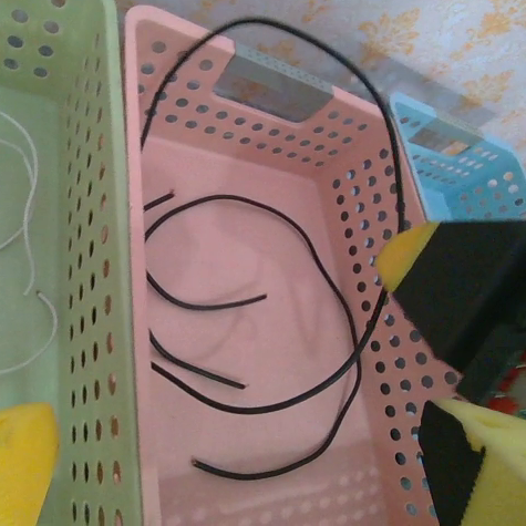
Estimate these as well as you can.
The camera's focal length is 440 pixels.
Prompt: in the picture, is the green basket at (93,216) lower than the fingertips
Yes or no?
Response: No.

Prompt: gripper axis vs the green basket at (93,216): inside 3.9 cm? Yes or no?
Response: no

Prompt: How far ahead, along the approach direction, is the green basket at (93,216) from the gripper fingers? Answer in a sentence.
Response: The remaining forward travel before the fingers are even with the green basket at (93,216) is 11.0 cm.

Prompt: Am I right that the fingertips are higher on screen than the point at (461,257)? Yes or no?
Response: No.

